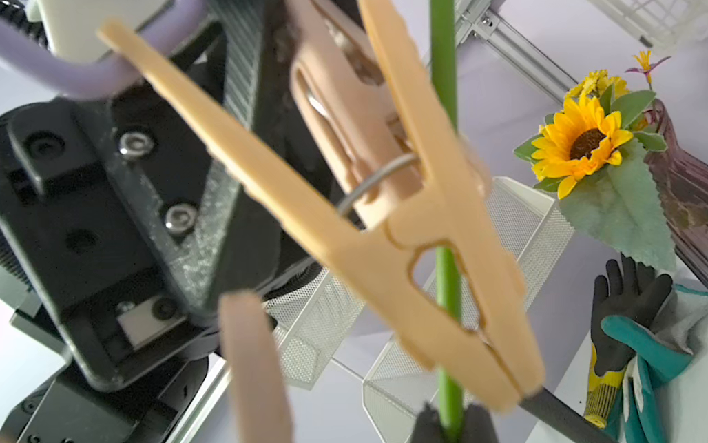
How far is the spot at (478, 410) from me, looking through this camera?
0.090 m.
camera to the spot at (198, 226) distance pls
0.112 m.
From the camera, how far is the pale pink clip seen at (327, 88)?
0.081 m.
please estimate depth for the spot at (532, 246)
0.506 m.
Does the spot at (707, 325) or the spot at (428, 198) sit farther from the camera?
The spot at (707, 325).
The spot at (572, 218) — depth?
0.306 m.
